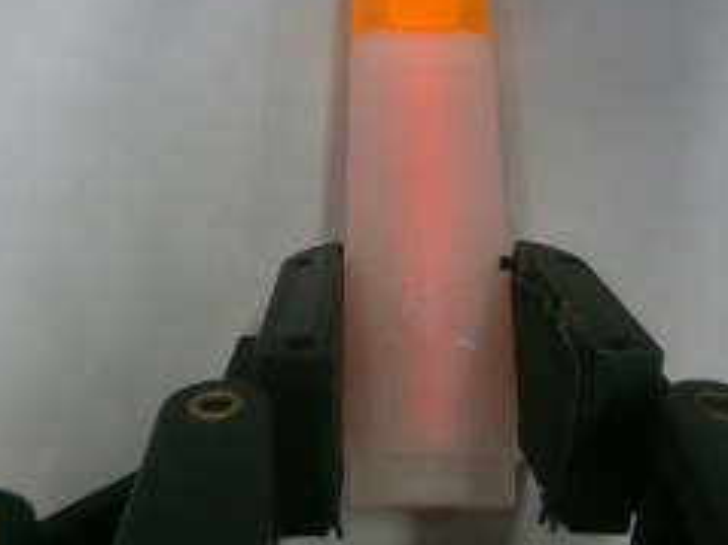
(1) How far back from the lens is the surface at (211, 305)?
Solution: 11.8 cm.
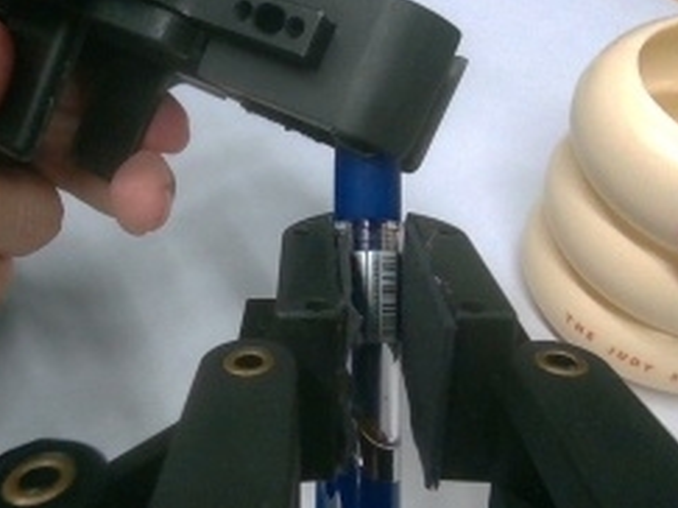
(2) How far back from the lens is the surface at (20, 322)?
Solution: 23.6 cm.
